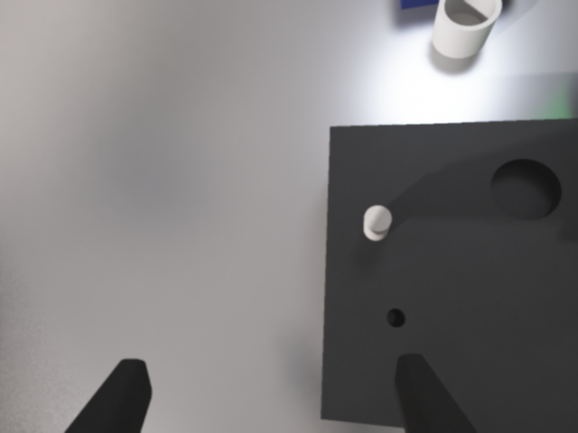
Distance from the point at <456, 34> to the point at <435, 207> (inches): 4.4
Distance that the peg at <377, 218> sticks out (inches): 0.7
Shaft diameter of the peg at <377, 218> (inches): 0.4
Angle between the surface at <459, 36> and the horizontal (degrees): 89
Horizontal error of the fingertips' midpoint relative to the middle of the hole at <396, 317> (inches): 1.6
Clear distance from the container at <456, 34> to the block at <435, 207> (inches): 2.6
